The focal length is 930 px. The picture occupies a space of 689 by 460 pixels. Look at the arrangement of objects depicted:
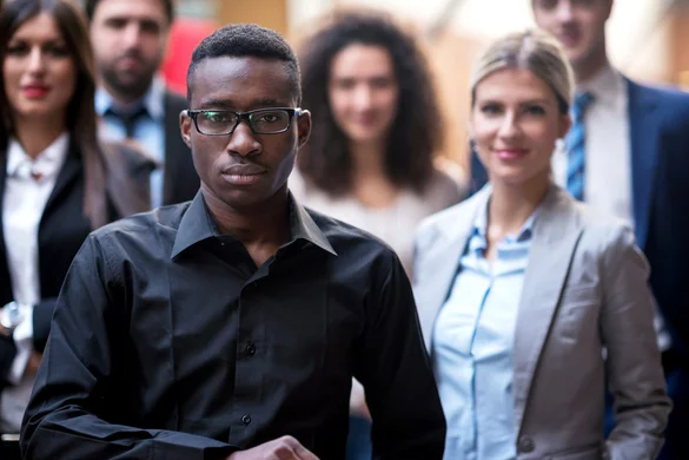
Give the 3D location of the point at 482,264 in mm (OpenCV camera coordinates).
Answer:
(329, 83, 2221)

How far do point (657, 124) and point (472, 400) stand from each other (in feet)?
3.62

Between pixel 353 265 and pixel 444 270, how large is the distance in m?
0.64

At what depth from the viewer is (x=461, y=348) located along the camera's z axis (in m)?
2.10

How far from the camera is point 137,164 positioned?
97.3 inches

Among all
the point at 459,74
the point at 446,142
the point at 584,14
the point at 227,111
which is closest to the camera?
the point at 227,111

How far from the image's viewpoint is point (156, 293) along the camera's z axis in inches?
61.4

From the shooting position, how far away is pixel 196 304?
1.57 metres

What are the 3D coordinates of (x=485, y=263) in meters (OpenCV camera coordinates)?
(0.34, 0.08, 2.22)

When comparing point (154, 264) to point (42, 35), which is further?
point (42, 35)

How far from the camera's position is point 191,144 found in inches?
62.7

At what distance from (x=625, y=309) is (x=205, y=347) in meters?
1.00

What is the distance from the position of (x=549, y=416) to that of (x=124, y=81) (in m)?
1.76

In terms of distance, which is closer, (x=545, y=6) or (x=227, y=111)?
(x=227, y=111)

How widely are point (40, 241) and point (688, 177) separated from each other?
1.79 m

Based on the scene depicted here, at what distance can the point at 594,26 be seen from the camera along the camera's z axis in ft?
8.90

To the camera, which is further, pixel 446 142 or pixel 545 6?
pixel 446 142

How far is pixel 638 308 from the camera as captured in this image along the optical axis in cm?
207

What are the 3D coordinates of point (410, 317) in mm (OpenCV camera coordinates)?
(119, 159, 1680)

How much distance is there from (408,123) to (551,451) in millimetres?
1362

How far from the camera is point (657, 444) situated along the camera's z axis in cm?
207

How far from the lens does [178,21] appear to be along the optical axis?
189 inches

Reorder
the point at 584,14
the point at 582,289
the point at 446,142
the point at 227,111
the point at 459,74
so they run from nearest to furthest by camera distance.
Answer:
the point at 227,111 < the point at 582,289 < the point at 584,14 < the point at 446,142 < the point at 459,74
